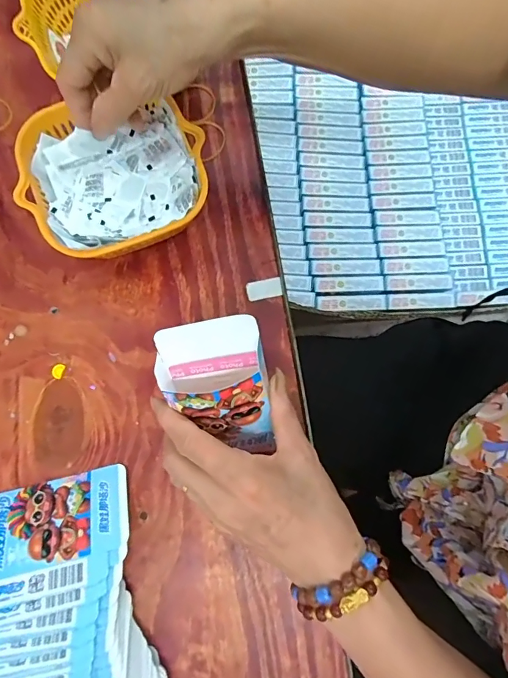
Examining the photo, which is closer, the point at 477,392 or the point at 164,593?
the point at 164,593

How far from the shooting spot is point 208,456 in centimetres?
25.0

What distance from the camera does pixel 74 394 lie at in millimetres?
348

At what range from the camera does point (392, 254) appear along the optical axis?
0.558 m

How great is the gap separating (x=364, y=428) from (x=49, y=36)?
1.719ft

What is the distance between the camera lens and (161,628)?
319 mm

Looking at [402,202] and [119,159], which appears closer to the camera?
[119,159]

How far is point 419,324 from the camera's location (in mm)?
496

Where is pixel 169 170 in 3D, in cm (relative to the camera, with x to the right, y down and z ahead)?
(-7.1, -13.9, 34.0)

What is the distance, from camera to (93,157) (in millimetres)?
347

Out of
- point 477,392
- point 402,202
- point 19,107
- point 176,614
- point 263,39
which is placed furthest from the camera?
point 402,202

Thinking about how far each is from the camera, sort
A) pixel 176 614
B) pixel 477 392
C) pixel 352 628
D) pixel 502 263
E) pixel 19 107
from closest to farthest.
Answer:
pixel 352 628 → pixel 176 614 → pixel 19 107 → pixel 477 392 → pixel 502 263

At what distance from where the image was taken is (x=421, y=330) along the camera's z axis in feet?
1.629

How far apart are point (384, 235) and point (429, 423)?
25.0 centimetres

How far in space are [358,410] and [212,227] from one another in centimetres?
29.3

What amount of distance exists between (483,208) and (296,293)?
351 millimetres

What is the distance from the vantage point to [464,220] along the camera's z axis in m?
0.647

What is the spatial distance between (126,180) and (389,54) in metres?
0.214

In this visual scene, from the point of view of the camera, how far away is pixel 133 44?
25.5cm

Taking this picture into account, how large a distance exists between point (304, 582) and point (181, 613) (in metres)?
0.130

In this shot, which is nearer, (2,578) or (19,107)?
(2,578)

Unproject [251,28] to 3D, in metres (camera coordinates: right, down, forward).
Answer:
(-0.002, -0.191, 0.254)

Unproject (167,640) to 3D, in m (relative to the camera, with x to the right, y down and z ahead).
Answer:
(-0.068, 0.235, 0.318)
